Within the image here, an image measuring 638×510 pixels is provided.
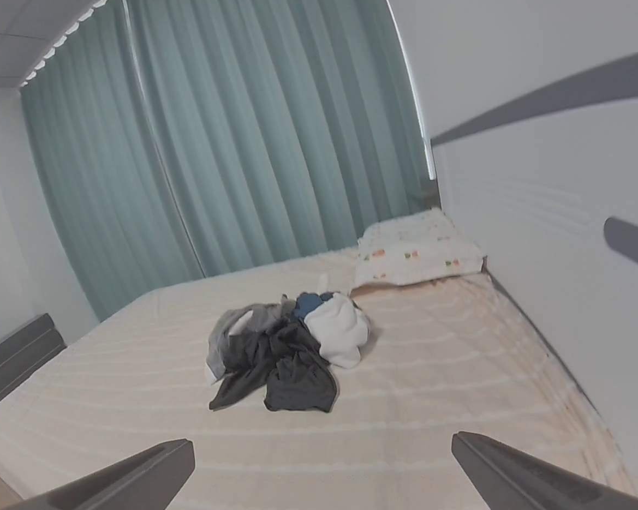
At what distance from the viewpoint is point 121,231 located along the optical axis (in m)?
2.162

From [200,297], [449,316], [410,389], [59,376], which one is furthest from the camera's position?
[200,297]

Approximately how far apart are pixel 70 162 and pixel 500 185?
311.1 cm

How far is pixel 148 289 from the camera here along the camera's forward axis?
230.6 centimetres

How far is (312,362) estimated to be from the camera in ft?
1.931

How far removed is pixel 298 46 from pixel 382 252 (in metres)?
1.438

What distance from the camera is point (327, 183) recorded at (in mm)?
1777

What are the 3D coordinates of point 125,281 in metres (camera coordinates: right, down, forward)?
(-1.817, 0.199, 2.334)

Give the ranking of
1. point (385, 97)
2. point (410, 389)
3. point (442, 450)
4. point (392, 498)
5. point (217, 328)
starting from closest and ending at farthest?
1. point (392, 498)
2. point (442, 450)
3. point (410, 389)
4. point (217, 328)
5. point (385, 97)

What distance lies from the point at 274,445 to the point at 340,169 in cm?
160.1

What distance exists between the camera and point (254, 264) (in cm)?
203.4

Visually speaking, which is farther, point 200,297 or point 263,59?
point 263,59

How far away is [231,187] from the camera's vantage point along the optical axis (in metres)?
1.883

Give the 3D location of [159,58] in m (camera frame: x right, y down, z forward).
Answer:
(-1.105, -1.438, 1.661)

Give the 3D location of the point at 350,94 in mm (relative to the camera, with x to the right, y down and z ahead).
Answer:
(187, -959, 1599)

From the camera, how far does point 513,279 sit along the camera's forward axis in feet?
1.888

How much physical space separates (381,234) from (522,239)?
0.719 meters

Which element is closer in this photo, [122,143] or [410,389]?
[410,389]

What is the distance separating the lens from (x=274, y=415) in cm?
47.8

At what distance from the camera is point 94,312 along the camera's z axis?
8.346 feet

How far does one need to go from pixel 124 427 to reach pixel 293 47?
78.43 inches

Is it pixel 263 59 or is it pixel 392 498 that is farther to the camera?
pixel 263 59

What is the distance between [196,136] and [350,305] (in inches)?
68.78
